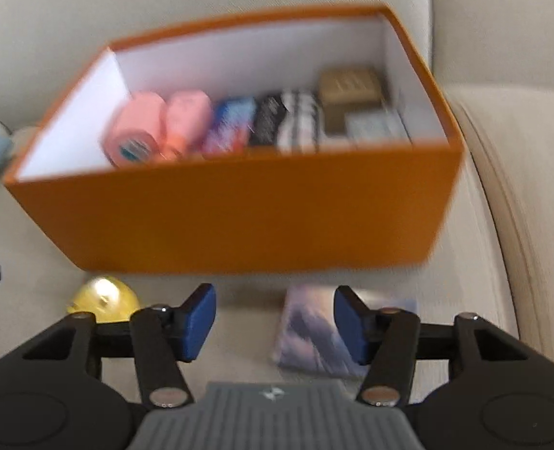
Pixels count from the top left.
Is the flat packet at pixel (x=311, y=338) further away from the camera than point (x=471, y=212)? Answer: no
